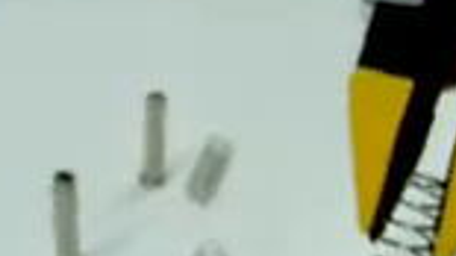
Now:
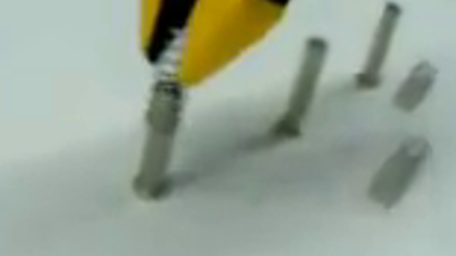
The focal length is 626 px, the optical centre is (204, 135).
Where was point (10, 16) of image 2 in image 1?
out of view
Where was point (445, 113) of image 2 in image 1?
[246, 193]
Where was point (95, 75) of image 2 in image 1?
out of view
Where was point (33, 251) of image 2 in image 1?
out of view
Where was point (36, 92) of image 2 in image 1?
out of view
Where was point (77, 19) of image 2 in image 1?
out of view
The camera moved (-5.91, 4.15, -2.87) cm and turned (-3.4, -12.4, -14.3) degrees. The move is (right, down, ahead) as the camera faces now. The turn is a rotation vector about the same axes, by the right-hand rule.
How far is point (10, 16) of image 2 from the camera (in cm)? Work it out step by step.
In image 1: out of view, so can't triangulate
Depth by eye ≈ 39.1 cm
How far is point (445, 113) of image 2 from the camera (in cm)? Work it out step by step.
In image 1: (246, 193)
Lens distortion: too large to triangulate
Depth by eye ≈ 39.3 cm
